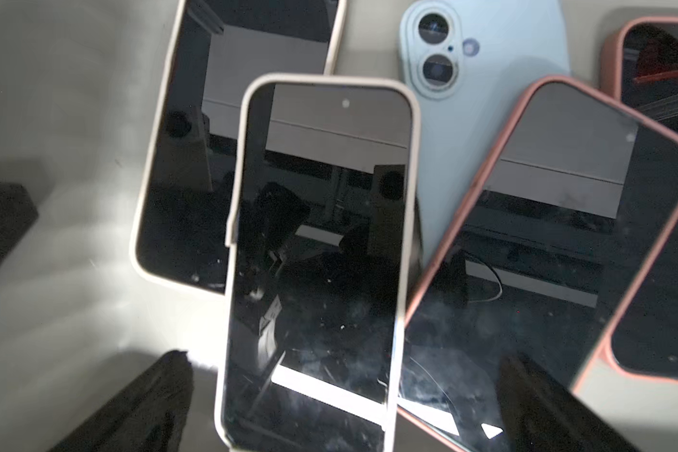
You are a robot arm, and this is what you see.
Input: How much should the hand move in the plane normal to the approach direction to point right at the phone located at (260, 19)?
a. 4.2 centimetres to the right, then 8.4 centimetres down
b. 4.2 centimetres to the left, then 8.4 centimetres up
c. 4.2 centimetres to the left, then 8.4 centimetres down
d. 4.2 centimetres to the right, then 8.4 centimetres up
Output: b
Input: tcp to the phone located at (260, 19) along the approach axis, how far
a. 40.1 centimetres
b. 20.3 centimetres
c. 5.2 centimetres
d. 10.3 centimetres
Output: d
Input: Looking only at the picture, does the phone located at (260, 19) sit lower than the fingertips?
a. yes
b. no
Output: b
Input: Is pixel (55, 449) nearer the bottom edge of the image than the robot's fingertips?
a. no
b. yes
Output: b
